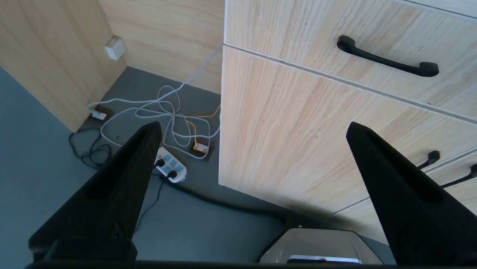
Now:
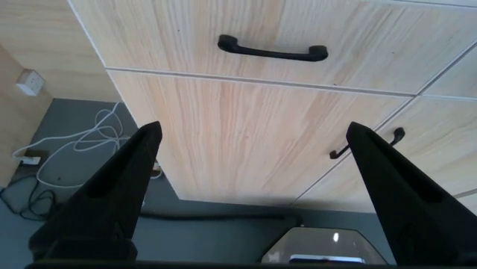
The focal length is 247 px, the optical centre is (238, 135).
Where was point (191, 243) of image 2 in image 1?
[218, 228]
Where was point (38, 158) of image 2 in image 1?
[104, 115]
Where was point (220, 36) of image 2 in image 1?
[341, 36]
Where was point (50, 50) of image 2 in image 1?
[141, 23]
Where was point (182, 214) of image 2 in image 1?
[216, 198]
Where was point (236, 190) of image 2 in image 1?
[278, 188]
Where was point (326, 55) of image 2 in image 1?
[436, 73]
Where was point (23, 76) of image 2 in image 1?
[112, 41]
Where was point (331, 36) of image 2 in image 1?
[447, 56]
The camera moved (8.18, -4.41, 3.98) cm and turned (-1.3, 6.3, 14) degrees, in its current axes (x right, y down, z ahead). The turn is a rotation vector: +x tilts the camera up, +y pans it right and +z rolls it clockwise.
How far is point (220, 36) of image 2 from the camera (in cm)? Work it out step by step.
Match in image 1: (341, 36)
Lens distortion: small
With the camera's turn undone = (341, 36) rotated by (1.3, -6.3, -14) degrees = (285, 15)
Parallax in x = 285 − 220 = 65 px
Pixels from centre = 285 − 238 = 47 px
Depth = (focal length × move right − pixels from centre × move ahead) / parallax = (247 × 8.18 − 47 × 3.98) / 65 = (2020.46 − 187.06) / 65 = 1833.4 / 65 = 28.2 cm
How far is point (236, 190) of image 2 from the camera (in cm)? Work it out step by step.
Match in image 1: (278, 188)
Lens distortion: small
With the camera's turn undone = (278, 188) rotated by (1.3, -6.3, -14) degrees = (261, 174)
Parallax in x = 261 − 236 = 25 px
Pixels from centre = 261 − 238 = 23 px
Depth = (focal length × move right − pixels from centre × move ahead) / parallax = (247 × 8.18 − 23 × 3.98) / 25 = (2020.46 − 91.54) / 25 = 1928.92 / 25 = 77.2 cm
